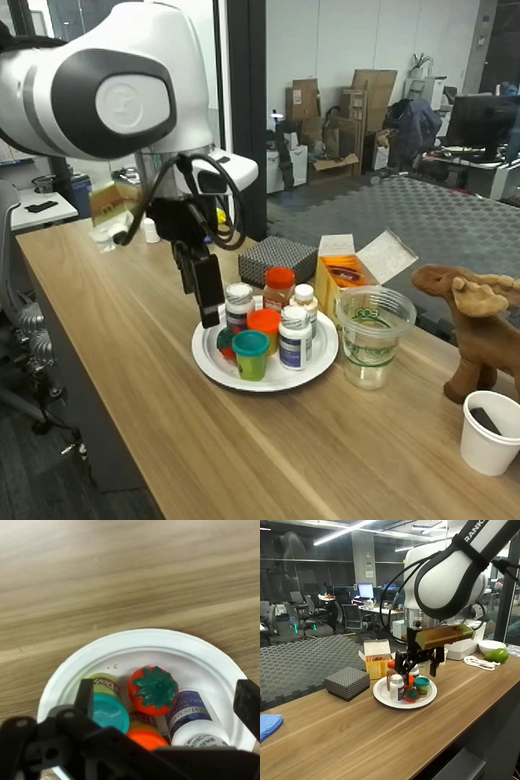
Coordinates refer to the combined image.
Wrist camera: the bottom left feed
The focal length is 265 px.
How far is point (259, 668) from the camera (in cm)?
25.8
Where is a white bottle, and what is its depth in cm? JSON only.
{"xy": [195, 728], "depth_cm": 20.7}
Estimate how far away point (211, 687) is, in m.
0.262
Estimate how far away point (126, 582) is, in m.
0.231
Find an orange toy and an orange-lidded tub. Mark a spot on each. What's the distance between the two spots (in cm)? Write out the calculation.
Orange toy: at (137, 700), depth ≈ 23.4 cm
Orange-lidded tub: at (146, 738), depth ≈ 22.6 cm
Offset in the image plane ≈ 3.2 cm
Depth offset = 23.4 - 22.6 = 0.8 cm
Total distance = sqrt(offset in the image plane^2 + depth offset^2) = sqrt(3.2^2 + 0.8^2) = 3.3 cm
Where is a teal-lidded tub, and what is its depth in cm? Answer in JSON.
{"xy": [110, 713], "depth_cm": 21.8}
